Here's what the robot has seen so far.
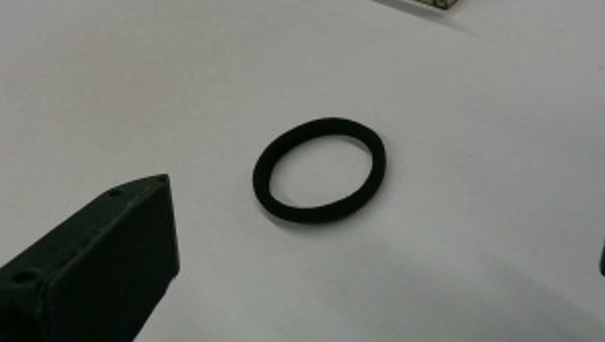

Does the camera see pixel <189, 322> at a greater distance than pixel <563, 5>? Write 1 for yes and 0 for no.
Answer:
0
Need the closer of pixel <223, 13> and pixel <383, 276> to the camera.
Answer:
Pixel <383, 276>
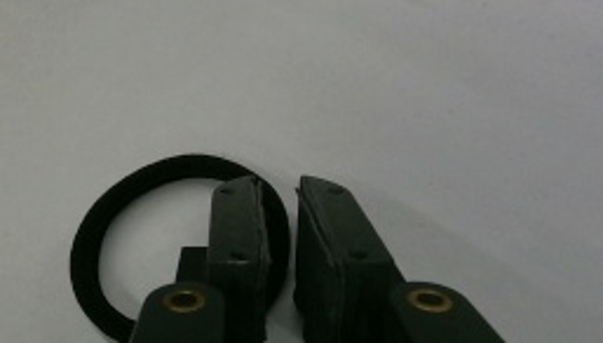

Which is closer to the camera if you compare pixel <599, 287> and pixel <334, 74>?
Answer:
Pixel <599, 287>
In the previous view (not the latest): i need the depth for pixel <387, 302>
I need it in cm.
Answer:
12.9 cm
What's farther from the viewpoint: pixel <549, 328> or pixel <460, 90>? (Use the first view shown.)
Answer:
Pixel <460, 90>
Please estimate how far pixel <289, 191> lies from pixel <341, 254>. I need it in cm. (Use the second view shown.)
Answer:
4.9 cm
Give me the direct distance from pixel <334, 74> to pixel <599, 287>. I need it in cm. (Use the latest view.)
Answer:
7.7 cm
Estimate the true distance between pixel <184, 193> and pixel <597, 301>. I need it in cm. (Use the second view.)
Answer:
9.1 cm
